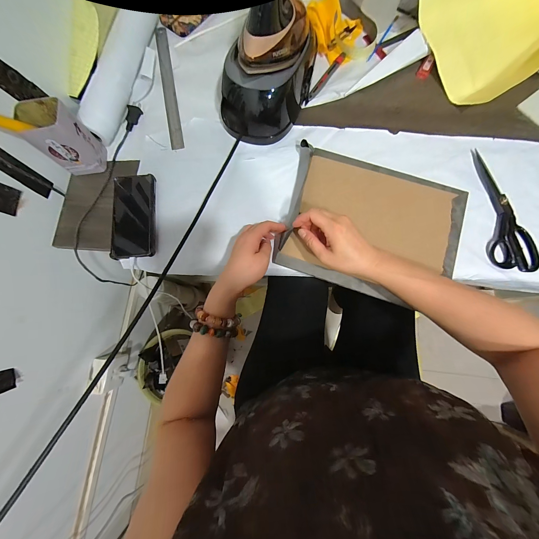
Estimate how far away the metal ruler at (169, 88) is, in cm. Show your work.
Edges: (159, 26), (178, 150)
Actual size parallel to the image plane: about 27.5 cm
Size in pixels = sqrt((178 - 159)^2 + (150 - 26)^2) = 125 px
Focal length: about 240 px
Distance = focal length * actual size / size in pixels = 240 * 27.5 / 125 = 52.8 cm
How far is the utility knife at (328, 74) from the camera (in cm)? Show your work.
Edges: (344, 53), (306, 102)
Actual size parallel to the image plane: about 13.5 cm
Size in pixels = sqrt((344 - 306)^2 + (102 - 53)^2) = 62 px
Distance = focal length * actual size / size in pixels = 240 * 13.5 / 62 = 52.3 cm
